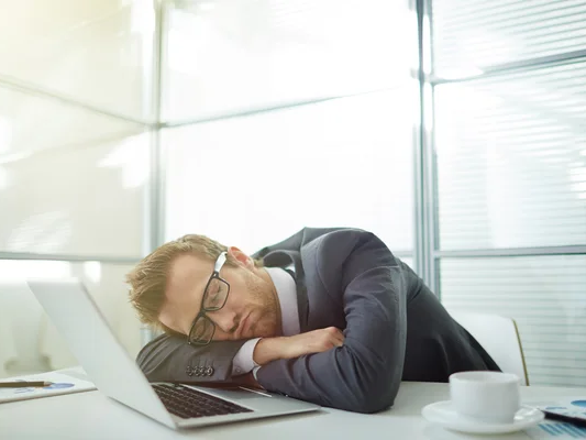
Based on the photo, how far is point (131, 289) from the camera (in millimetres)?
1548

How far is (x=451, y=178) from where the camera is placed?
3124 millimetres

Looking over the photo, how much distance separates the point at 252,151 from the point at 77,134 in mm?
1113

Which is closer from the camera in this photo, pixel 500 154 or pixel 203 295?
pixel 203 295

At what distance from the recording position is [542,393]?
1133 millimetres

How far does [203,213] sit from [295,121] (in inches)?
36.5

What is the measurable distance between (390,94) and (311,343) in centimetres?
239

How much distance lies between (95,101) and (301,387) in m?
3.16

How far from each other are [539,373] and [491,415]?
2.39 meters

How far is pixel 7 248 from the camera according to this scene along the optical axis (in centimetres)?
317

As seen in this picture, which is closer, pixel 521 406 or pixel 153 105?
pixel 521 406

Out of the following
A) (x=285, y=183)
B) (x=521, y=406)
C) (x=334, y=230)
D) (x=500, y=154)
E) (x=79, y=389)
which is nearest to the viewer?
(x=521, y=406)

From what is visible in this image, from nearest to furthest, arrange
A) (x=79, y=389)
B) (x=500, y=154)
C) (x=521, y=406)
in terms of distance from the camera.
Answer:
(x=521, y=406)
(x=79, y=389)
(x=500, y=154)

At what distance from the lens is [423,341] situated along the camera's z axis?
156 cm

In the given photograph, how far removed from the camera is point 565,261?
2852 millimetres

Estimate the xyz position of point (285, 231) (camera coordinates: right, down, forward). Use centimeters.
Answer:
(-5, 7, 362)

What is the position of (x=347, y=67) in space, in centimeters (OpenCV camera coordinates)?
(34, -94, 349)

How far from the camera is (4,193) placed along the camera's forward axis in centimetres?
314

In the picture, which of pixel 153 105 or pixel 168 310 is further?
pixel 153 105

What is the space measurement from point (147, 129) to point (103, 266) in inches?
41.7

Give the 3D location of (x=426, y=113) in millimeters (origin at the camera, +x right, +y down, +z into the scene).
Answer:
(756, -603, 3199)

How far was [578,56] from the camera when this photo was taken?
9.40 ft

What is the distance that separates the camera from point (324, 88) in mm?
3552
